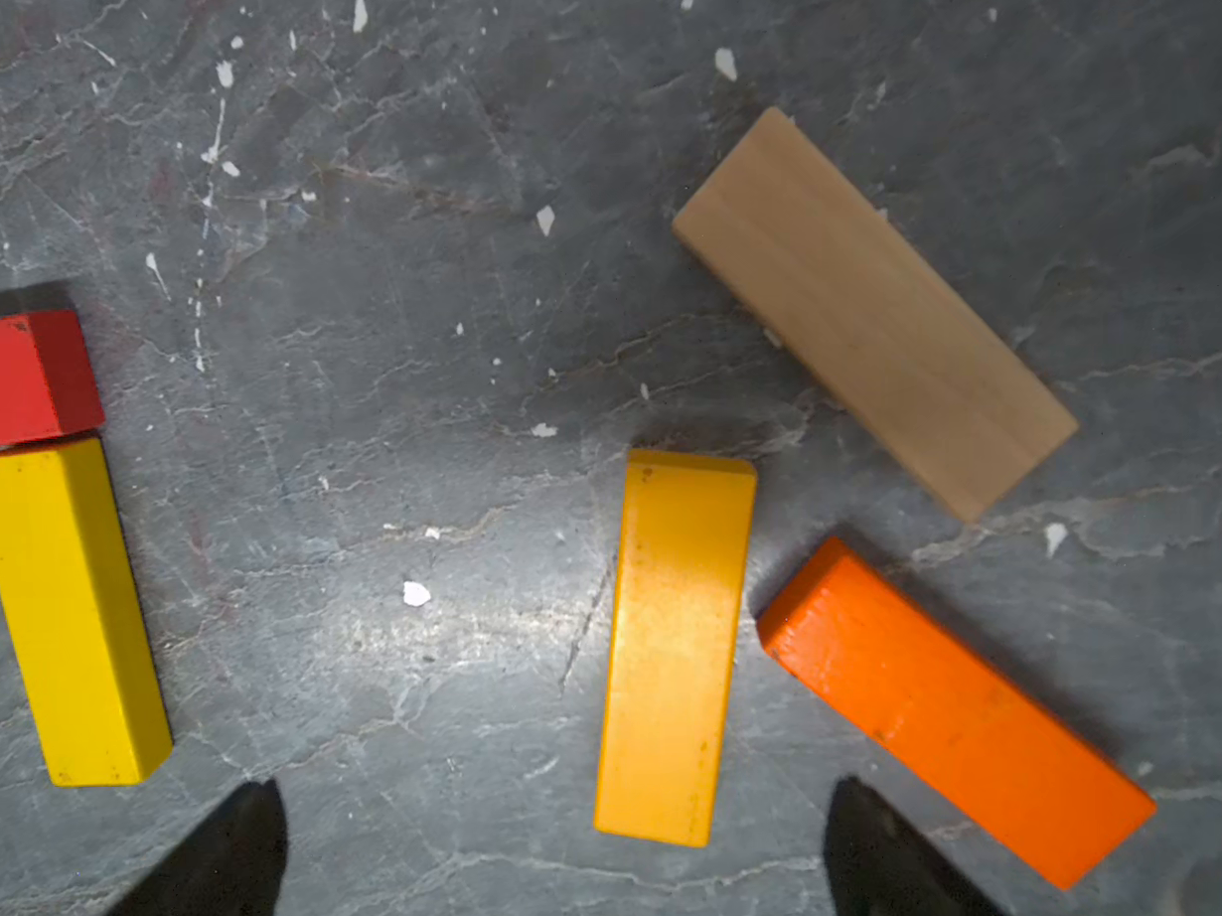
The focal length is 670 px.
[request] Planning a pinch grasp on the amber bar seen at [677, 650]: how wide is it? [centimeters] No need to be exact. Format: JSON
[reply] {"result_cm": 3}
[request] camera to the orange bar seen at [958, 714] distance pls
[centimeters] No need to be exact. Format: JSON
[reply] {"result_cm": 15}
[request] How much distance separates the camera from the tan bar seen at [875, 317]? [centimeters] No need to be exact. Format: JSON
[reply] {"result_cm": 14}
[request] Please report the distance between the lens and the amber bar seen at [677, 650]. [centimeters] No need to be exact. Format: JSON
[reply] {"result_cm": 16}
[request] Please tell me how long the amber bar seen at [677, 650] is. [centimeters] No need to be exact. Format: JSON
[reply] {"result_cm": 9}
